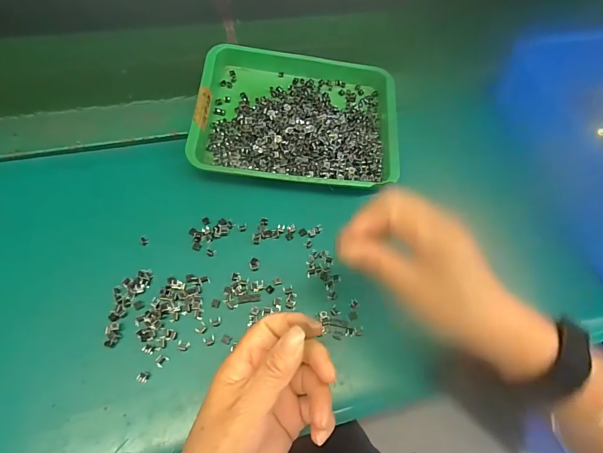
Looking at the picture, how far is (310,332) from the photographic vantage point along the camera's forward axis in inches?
9.50

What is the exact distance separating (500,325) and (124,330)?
27.9 centimetres

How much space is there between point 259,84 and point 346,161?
0.476 ft

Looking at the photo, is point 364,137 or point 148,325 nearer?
point 148,325

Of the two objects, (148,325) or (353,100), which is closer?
(148,325)

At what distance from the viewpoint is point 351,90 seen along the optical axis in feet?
1.383

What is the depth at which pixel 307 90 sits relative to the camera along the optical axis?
40.9 cm

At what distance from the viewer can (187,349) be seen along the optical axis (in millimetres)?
280

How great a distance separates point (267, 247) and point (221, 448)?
0.169 m

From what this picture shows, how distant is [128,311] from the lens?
289mm

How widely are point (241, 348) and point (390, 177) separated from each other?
0.223 metres

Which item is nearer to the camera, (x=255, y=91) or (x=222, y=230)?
(x=222, y=230)

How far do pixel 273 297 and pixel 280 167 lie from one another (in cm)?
13.0

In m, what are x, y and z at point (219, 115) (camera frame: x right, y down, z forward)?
(-0.090, -0.122, 0.382)

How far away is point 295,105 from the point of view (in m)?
0.386

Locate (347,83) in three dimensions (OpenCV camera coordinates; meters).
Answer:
(0.056, -0.174, 0.423)

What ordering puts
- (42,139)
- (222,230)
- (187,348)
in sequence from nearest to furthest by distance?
1. (187,348)
2. (222,230)
3. (42,139)

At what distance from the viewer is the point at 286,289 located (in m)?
0.309

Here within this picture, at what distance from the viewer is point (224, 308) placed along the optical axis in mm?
297

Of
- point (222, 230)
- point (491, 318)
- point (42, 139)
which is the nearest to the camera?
point (491, 318)

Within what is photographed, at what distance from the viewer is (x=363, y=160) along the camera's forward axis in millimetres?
371

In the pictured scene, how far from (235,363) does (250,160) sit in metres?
0.202

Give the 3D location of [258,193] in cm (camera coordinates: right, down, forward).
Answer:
(-4.4, -3.4, 35.6)
